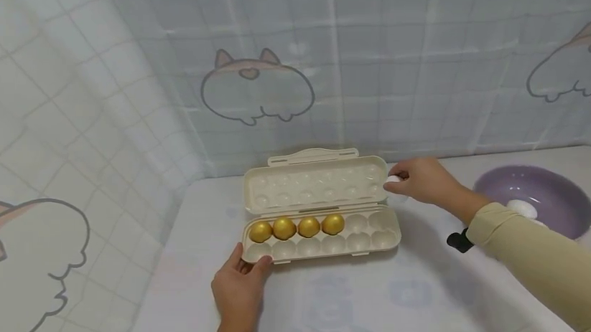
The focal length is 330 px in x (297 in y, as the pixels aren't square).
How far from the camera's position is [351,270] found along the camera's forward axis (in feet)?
1.95

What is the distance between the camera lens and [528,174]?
1.887 ft

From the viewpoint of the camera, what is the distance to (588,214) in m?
0.51

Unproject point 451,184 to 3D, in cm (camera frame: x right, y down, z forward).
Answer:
(23.4, 3.0, 47.1)

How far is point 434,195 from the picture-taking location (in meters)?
0.48

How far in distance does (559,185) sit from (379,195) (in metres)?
0.34

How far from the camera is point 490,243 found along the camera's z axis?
0.39 meters

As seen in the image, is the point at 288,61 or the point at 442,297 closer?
the point at 442,297

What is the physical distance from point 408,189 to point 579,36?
408 mm

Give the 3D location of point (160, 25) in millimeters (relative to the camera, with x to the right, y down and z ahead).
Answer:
(-207, -244, 592)

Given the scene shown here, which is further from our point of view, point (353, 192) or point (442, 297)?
point (353, 192)

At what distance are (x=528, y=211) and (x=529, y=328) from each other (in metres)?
0.23

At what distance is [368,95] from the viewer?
2.102 feet

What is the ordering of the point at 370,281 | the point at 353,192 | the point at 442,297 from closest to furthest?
the point at 442,297 < the point at 370,281 < the point at 353,192

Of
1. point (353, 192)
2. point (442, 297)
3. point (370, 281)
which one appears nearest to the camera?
point (442, 297)

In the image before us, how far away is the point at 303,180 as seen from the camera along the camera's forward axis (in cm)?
70.9

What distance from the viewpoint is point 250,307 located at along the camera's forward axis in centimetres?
50.9

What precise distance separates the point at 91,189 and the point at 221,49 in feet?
1.06

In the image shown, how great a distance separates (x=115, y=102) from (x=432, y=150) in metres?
0.63

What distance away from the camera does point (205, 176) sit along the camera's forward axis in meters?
0.86

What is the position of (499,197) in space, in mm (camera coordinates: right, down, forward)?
(390, 64, 584)

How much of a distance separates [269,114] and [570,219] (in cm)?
60.5
